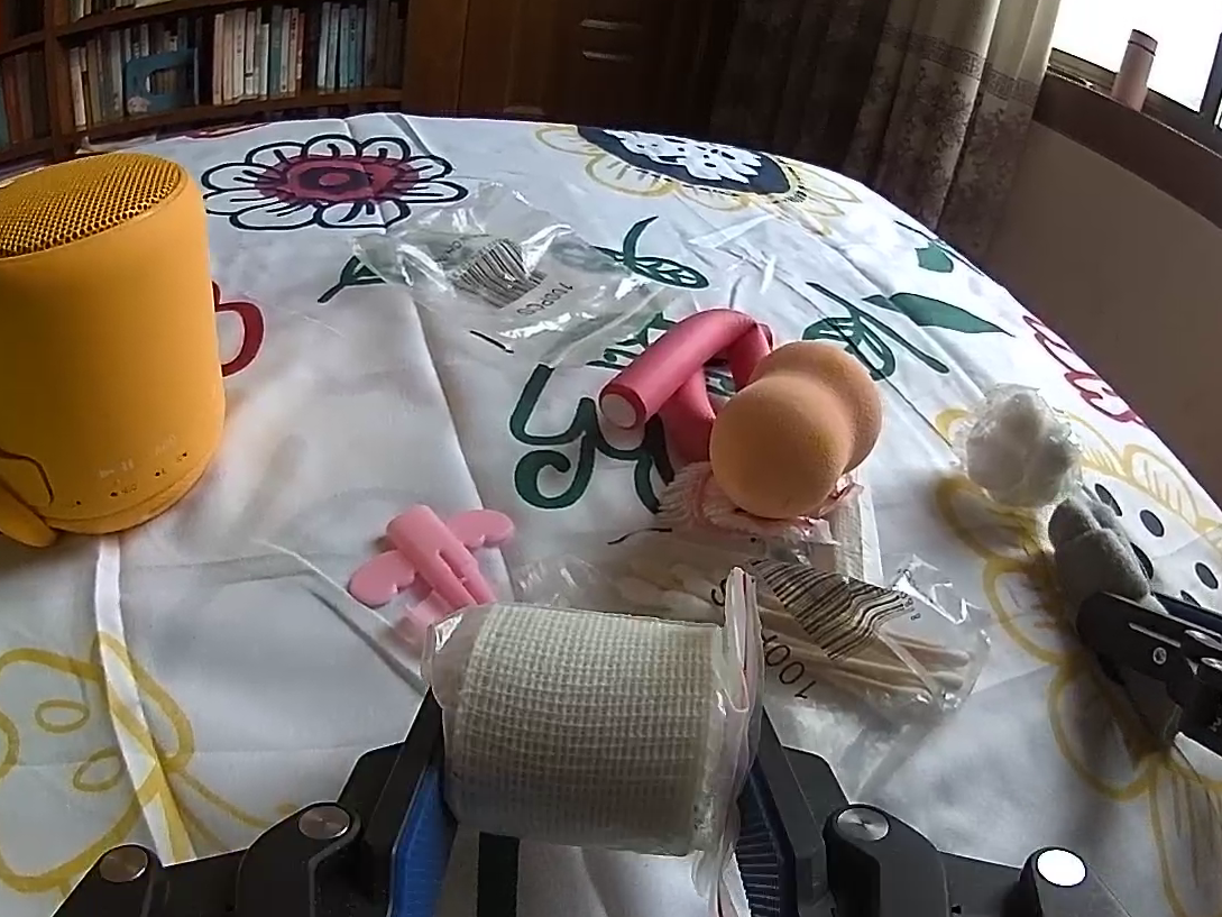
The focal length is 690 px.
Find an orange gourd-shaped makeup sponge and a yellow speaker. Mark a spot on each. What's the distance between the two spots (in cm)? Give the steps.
Orange gourd-shaped makeup sponge: at (801, 425), depth ≈ 15.3 cm
Yellow speaker: at (72, 278), depth ≈ 10.1 cm
Difference in the image plane ≈ 15.2 cm
Depth difference = 15.3 − 10.1 = 5.2 cm
Total distance = √(difference in the image plane² + depth difference²) = √(15.2² + 5.2²) = 16.1 cm
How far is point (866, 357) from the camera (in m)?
0.277
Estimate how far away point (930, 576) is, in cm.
15.8
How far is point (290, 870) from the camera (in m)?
0.066
